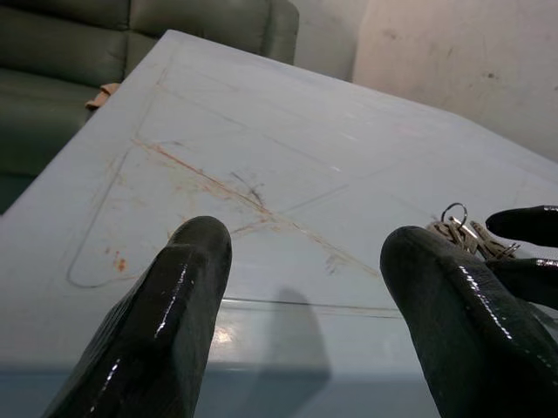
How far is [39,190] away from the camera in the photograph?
0.581 ft

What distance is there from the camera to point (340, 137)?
41.6 centimetres

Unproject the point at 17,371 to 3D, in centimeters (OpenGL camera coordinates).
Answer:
(-7.9, -4.9, -10.6)

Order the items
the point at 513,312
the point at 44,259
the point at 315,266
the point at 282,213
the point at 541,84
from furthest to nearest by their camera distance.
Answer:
the point at 541,84 > the point at 282,213 > the point at 315,266 > the point at 44,259 > the point at 513,312

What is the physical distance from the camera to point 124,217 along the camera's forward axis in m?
0.177

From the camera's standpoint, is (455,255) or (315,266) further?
(315,266)

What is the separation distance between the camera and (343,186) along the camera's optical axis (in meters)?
0.289

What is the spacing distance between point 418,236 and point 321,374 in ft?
0.234

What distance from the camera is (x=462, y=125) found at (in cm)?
79.5

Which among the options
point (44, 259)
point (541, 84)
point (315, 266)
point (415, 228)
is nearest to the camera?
point (415, 228)

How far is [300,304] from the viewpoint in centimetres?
15.9

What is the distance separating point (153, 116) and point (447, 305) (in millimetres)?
297

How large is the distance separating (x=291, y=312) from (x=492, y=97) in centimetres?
108.9

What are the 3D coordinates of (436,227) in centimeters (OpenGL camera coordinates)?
(11.5, -1.5, -26.7)

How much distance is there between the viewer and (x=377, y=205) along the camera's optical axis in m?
0.274

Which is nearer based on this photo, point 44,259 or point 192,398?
point 192,398

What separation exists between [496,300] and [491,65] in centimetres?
118.0

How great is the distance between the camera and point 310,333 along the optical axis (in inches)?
5.69

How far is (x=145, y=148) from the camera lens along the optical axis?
25.2cm

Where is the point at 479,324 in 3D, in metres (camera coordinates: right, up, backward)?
(0.034, -0.021, -0.062)

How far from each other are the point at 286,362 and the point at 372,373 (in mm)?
36

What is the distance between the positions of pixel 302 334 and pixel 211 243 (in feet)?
0.238

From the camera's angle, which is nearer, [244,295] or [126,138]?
[244,295]
